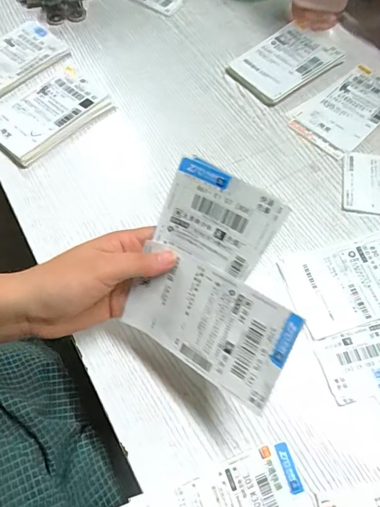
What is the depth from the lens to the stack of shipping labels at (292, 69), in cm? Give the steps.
Edges: (246, 88), (326, 35)
Physical size across the line of sight ≈ 12.2 cm
Size in pixels = √((326 - 246)² + (88 - 35)²) = 96 px
Focal length ≈ 390 px
Distance from the camera = focal length · physical size / size in pixels = 390 · 12.2 / 96 = 49.6 cm
